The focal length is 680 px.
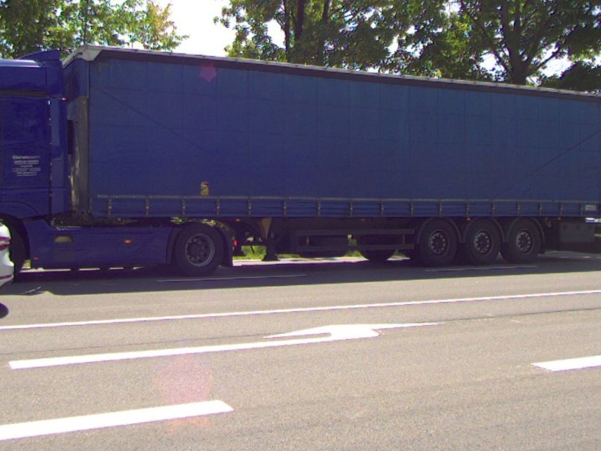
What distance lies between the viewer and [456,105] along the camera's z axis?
1596cm

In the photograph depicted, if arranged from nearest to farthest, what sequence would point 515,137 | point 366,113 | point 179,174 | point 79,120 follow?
point 79,120 < point 179,174 < point 366,113 < point 515,137

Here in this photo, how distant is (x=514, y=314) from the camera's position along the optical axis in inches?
342

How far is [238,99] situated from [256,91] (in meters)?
0.42

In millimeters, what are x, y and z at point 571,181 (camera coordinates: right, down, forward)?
(6623, -1095, 18030)

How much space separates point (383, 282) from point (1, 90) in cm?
709

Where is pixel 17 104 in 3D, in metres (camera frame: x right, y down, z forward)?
(-5.69, -2.34, 13.07)

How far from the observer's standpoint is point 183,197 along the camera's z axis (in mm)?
12540

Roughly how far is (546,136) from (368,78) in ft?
17.6

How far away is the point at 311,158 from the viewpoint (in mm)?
13976

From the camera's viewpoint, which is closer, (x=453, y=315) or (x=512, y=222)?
(x=453, y=315)

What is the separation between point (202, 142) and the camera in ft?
41.7

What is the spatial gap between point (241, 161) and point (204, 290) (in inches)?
147

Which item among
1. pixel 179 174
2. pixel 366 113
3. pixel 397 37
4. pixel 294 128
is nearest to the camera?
pixel 179 174

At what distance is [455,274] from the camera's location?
13.0m

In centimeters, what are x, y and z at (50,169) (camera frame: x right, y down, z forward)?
(-426, -91, 1119)

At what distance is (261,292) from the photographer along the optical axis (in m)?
10.0

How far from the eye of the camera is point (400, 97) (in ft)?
49.4

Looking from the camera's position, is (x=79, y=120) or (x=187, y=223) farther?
(x=187, y=223)

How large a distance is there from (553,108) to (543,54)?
9.54 meters

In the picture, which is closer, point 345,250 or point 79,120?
point 79,120

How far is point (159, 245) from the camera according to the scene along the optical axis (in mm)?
12405

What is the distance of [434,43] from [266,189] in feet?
47.5
